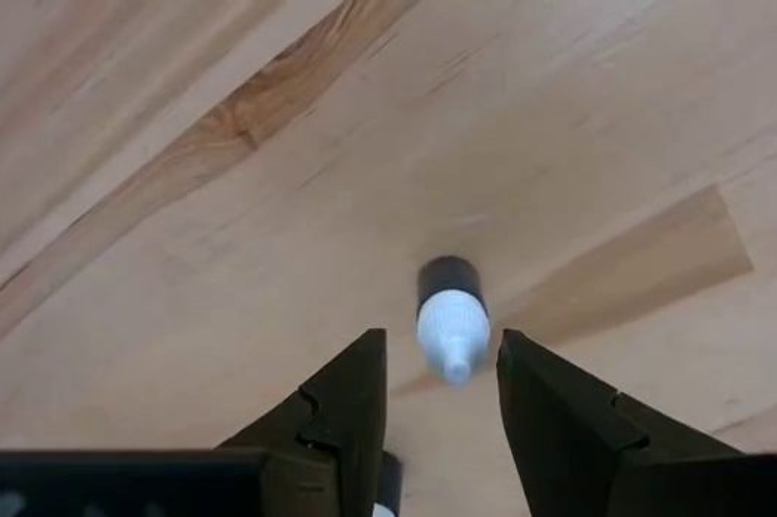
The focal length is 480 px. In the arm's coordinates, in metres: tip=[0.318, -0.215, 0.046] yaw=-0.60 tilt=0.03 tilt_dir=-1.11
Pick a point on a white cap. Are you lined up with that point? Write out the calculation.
White cap: at (449, 311)
Going straight down, the gripper lands at: (449, 356)
Error right in the image ≈ 0.001 m
Error up in the image ≈ 0.007 m
Image right, in the arm's axes = (cos(yaw), sin(yaw)) = (cos(-0.60), sin(-0.60)) = (0.825, -0.565)
Image up, in the arm's axes = (-sin(yaw), cos(yaw)) = (0.565, 0.825)
Move = error right × image right + error up × image up = 0.001 × (0.825, -0.565) + 0.007 × (0.565, 0.825) = (0.005, 0.005) m
Target = tip + move = (0.318, -0.215) + (0.005, 0.005) = (0.323, -0.210) m
Distance to move = √(0.005² + 0.005²) = 0.007 m
Lined up (within 0.02 m)? 0.007 < 0.02, so yes
